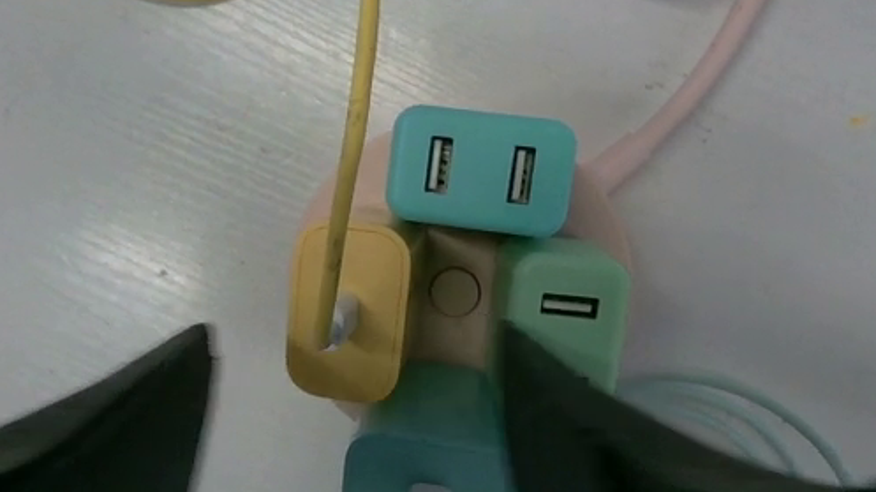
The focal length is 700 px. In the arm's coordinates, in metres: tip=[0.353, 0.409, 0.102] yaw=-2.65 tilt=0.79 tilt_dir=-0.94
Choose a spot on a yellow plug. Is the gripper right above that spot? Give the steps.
Yellow plug: at (356, 372)
Spot straight below the gripper: (359, 333)
Offset right in the picture ~ -0.001 m
Offset up in the picture ~ -0.010 m
Picture right, in the arm's axes = (cos(yaw), sin(yaw)) = (cos(-2.65), sin(-2.65)) = (-0.882, -0.472)
Picture up, in the arm's axes = (-sin(yaw), cos(yaw)) = (0.472, -0.882)
Move = offset right * picture right + offset up * picture up = -0.001 * (-0.882, -0.472) + (-0.010) * (0.472, -0.882) = (-0.004, 0.009) m
Target = tip + move = (0.353, 0.409) + (-0.004, 0.009) = (0.349, 0.418) m
Distance to move = sqrt((-0.004)**2 + 0.009**2) = 0.010 m
Lined up (within 0.02 m)? 0.010 < 0.02, so yes
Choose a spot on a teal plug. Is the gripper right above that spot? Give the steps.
Teal plug: at (436, 434)
Spot straight below the gripper: (359, 333)
Offset right in the picture ~ 0.018 m
Offset up in the picture ~ -0.026 m
Picture right, in the arm's axes = (cos(yaw), sin(yaw)) = (cos(-2.65), sin(-2.65)) = (-0.882, -0.472)
Picture up, in the arm's axes = (-sin(yaw), cos(yaw)) = (0.472, -0.882)
Move = offset right * picture right + offset up * picture up = 0.018 * (-0.882, -0.472) + (-0.026) * (0.472, -0.882) = (-0.028, 0.014) m
Target = tip + move = (0.353, 0.409) + (-0.028, 0.014) = (0.325, 0.423) m
Distance to move = sqrt((-0.028)**2 + 0.014**2) = 0.031 m
Lined up (within 0.02 m)? 0.031 >= 0.02, so no
